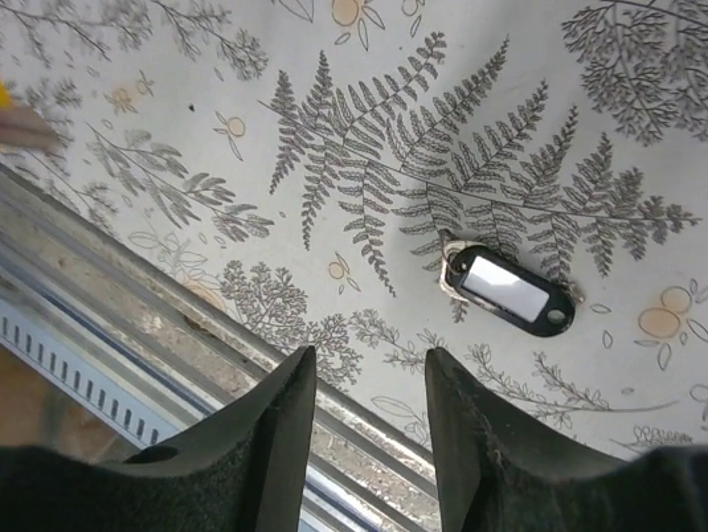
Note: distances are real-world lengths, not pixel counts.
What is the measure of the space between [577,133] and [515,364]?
0.090 metres

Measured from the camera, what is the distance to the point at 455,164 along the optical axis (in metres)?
0.186

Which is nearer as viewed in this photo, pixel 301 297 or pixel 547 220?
pixel 547 220

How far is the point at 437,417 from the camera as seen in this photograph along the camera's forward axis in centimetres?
11.9

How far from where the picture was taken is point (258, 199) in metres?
0.229

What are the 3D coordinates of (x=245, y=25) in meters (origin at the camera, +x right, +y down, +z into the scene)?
(-0.042, -0.092, 0.205)

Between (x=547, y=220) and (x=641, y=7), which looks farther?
(x=547, y=220)

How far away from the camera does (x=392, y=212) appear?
0.668 feet

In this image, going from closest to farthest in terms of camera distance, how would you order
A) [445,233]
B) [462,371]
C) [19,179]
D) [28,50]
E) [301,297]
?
[462,371], [445,233], [301,297], [28,50], [19,179]

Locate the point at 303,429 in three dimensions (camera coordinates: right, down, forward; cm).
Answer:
(-1.1, 3.8, 11.8)

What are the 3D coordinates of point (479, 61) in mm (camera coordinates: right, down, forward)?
(42, -67, 172)

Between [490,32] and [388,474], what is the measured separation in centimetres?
19.7

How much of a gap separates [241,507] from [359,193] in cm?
15.4

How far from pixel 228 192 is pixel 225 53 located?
0.057m

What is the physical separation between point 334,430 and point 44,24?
236 millimetres

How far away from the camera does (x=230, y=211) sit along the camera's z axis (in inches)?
9.36

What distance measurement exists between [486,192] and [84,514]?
0.551 feet

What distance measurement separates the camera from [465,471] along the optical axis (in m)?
0.083

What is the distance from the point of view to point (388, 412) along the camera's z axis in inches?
9.31

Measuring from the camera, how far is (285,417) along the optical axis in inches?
3.76

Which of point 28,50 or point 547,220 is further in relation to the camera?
point 28,50

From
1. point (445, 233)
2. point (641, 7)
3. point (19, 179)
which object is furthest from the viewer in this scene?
point (19, 179)

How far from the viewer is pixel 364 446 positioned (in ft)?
0.822
